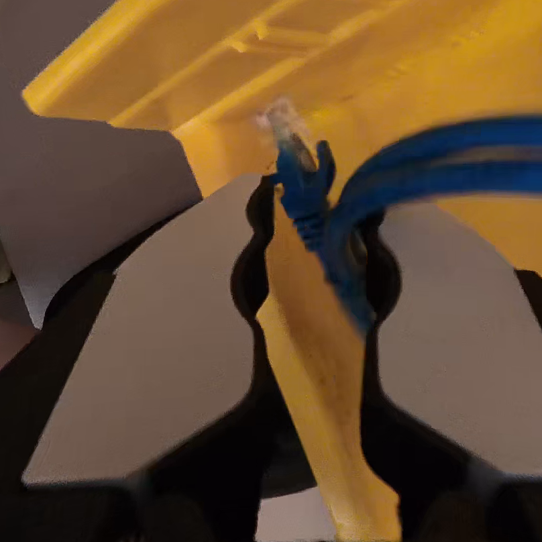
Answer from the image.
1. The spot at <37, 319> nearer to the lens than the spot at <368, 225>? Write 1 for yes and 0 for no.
0
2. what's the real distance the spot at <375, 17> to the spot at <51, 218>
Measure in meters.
0.239
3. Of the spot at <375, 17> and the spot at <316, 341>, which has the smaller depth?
spot at <375, 17>
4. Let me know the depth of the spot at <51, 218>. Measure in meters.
0.307
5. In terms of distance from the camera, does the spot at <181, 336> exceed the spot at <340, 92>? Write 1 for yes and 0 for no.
0
